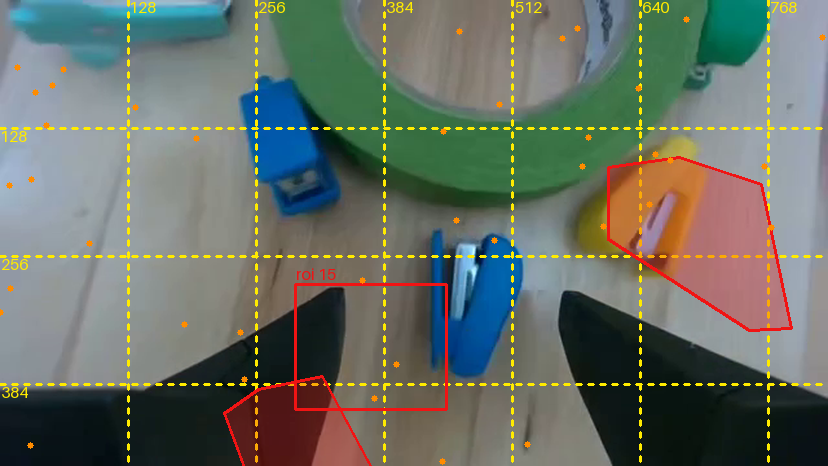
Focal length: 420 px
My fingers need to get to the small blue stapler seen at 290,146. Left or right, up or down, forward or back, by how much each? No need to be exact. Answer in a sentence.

0.04 meters to the left, 0.04 meters up and 0.01 meters forward to get there.

